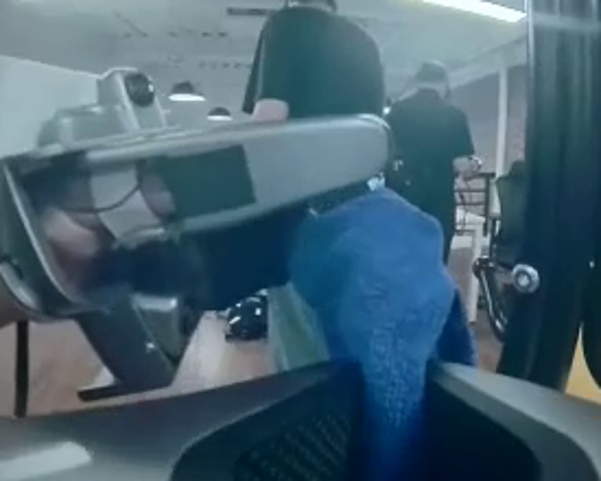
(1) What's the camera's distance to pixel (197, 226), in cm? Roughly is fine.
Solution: roughly 10 cm
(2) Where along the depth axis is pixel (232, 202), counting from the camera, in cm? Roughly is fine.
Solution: roughly 10 cm
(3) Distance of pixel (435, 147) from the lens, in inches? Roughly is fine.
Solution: roughly 57 in
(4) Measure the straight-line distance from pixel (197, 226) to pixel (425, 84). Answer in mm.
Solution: roughly 1756 mm
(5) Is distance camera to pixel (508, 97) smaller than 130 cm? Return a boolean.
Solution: false
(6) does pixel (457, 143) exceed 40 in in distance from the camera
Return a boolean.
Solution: true
